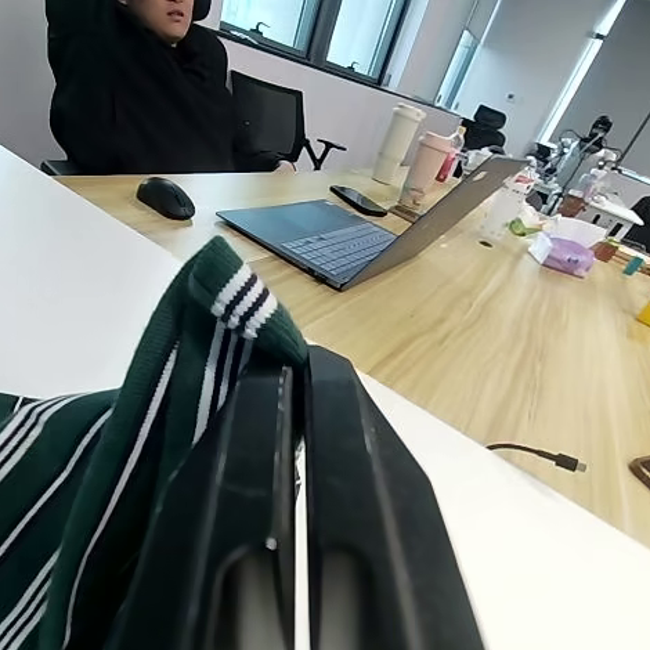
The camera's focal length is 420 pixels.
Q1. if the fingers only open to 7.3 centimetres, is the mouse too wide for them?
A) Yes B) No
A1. B)

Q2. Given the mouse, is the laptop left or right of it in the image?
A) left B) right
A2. B)

